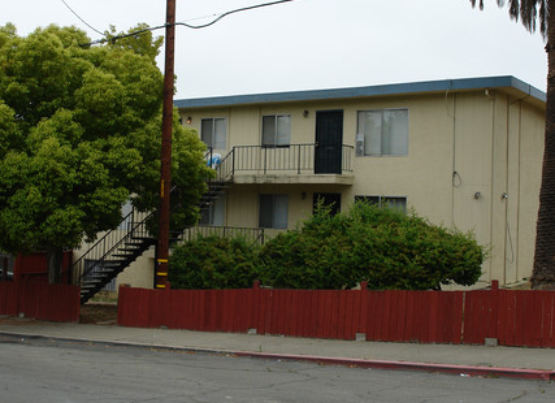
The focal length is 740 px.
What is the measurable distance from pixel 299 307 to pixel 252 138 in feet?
32.5

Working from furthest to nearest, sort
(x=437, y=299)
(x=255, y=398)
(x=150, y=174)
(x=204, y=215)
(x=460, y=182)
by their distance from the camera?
(x=204, y=215) → (x=460, y=182) → (x=150, y=174) → (x=437, y=299) → (x=255, y=398)

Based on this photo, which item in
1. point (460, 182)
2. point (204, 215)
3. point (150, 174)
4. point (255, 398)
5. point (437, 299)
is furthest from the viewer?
point (204, 215)

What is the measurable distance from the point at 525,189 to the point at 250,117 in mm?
9199

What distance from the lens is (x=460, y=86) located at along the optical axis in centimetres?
2055

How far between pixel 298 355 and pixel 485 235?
929cm

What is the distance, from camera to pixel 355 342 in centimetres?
1489

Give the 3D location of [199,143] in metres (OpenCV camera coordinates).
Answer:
(-2.18, -1.62, 20.55)

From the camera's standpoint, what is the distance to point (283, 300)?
1610 centimetres

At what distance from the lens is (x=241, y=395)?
980 centimetres

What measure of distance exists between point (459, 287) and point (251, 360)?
30.1ft

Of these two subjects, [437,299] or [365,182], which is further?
[365,182]

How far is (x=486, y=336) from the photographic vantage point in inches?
546

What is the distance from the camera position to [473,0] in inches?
715

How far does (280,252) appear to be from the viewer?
18.3 metres

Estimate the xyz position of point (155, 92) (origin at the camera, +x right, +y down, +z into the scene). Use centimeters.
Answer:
(-308, -273, 1850)

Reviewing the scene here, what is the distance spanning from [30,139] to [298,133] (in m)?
9.49

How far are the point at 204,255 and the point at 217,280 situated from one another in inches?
35.2

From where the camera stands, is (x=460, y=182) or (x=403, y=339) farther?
(x=460, y=182)

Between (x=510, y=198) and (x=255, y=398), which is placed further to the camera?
(x=510, y=198)

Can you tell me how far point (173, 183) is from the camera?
20.3 m

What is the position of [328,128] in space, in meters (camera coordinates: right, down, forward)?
(1.61, -2.33, 23.38)

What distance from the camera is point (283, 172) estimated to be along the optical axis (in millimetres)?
23908
